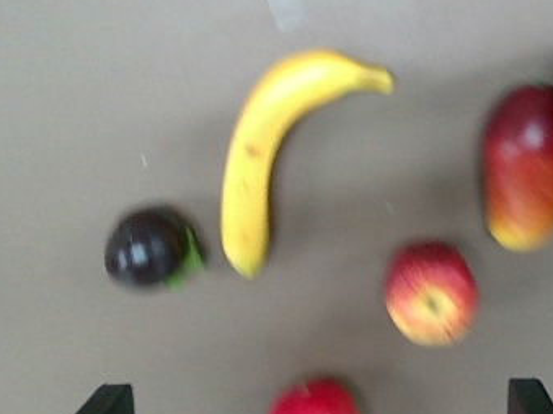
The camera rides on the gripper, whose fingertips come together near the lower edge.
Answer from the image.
| TCP centering move for the banana seen at x=307, y=80 | left 3.0 cm, up 9.1 cm |
| TCP lateral offset to the apple seen at x=431, y=287 | right 5.6 cm |
| the apple seen at x=431, y=287 along-axis offset from fingertips | 27.6 cm |
| tool tip to the banana seen at x=307, y=80 along axis | 28.1 cm |
